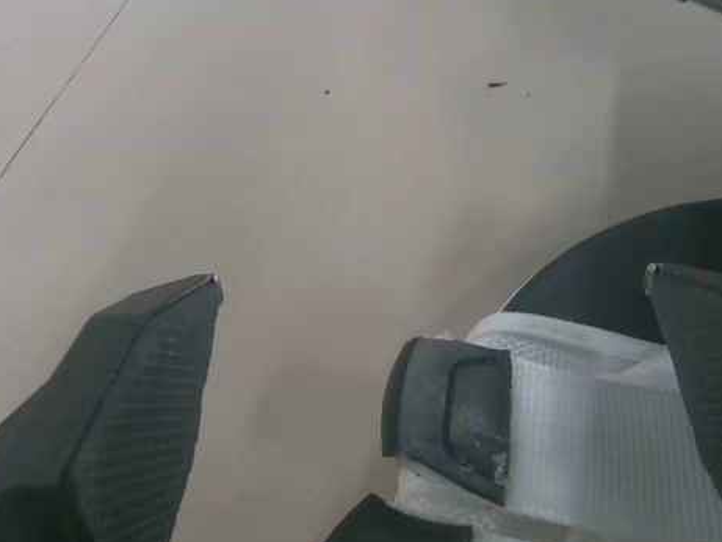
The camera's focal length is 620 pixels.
Input: Please determine how far apart the point at (489,25) and the point at (83,259) are. In centimeters, please.
Output: The vector from the point at (489,25) to the point at (83,259) has a length of 14.8 centimetres.
Input: Figure out whether the point at (296,383) or the point at (110,412) is nearer the camera.
Output: Checking the point at (110,412) against the point at (296,383), the one with less depth is the point at (110,412).
Input: How far from the camera would you say the point at (685,367) is in centimeters?
Output: The point at (685,367) has a depth from the camera of 9.2 centimetres.
Input: Quick one: depth of the point at (94,104) in centimeters?
Output: Seen from the camera, the point at (94,104) lies at a depth of 20.1 centimetres.
Input: The point at (652,187) is how far from the camera in centimeters?
Output: Along the camera's viewing axis, the point at (652,187) is 16.4 centimetres out.
